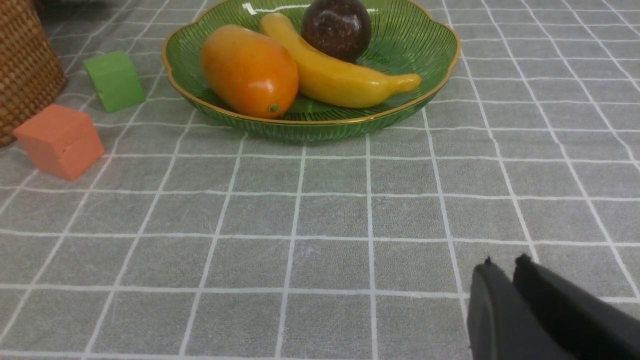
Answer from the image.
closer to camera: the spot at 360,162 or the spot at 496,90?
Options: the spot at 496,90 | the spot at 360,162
the spot at 360,162
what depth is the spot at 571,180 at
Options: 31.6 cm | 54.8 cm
31.6 cm
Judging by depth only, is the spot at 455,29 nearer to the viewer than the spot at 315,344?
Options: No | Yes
No
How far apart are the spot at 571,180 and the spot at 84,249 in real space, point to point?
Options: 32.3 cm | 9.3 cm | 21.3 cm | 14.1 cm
32.3 cm
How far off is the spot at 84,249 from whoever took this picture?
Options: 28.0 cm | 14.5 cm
28.0 cm
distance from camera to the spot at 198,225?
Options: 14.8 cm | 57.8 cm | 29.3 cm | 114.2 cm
29.3 cm
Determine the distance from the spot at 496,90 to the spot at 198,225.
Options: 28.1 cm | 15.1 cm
28.1 cm
